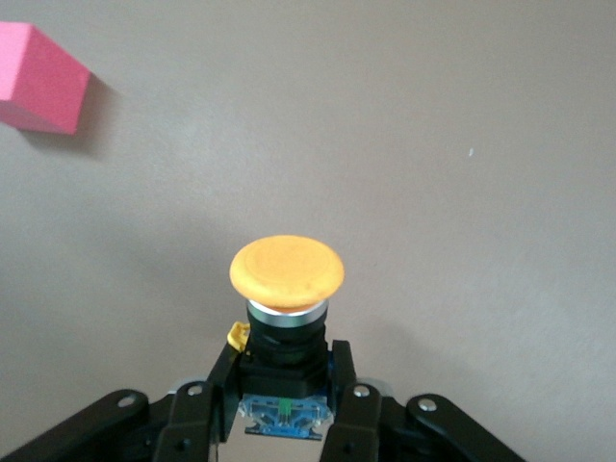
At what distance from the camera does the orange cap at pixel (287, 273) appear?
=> Roughly 12.1 centimeters
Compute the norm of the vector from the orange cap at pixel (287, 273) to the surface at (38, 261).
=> Roughly 27.9 centimeters
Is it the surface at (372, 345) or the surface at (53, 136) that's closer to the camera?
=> The surface at (372, 345)
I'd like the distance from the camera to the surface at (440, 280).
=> Roughly 25.6 centimeters
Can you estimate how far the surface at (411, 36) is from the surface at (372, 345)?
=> Roughly 23.3 centimeters
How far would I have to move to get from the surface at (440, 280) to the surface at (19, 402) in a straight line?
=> Roughly 32.8 centimeters
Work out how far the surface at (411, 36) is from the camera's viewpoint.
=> Roughly 28.5 centimeters
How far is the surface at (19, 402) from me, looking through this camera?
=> Roughly 28.4 centimeters
